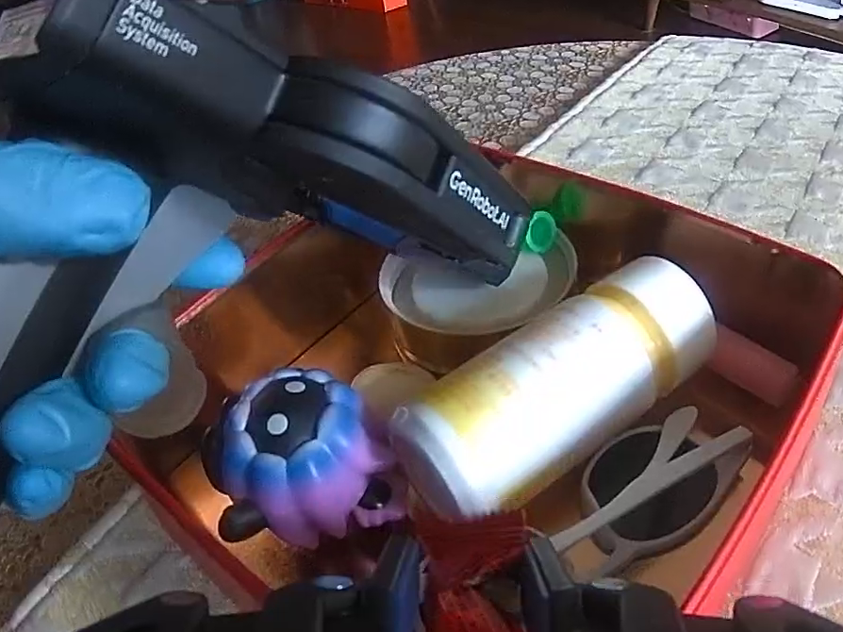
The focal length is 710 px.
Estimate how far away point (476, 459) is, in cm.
19.1
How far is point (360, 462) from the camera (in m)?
0.199
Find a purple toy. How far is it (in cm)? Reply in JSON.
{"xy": [293, 454], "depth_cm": 18.9}
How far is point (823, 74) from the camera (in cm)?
42.6
